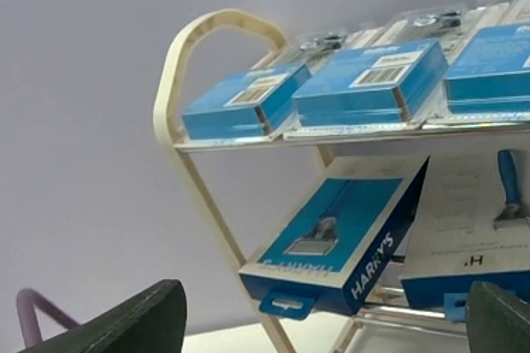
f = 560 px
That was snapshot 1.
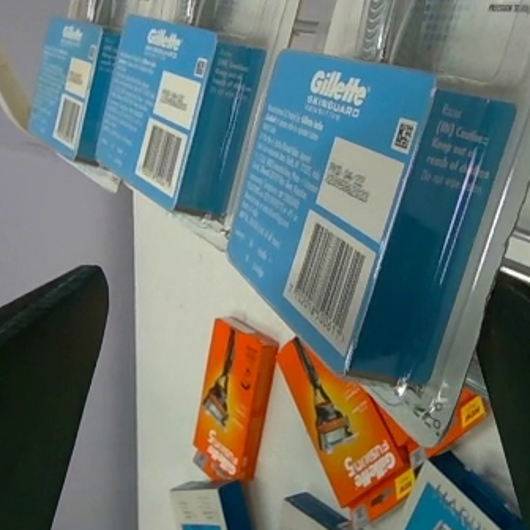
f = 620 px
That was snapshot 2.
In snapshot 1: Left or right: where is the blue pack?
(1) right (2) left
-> (1)
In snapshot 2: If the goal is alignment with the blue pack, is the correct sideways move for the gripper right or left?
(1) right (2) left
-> (2)
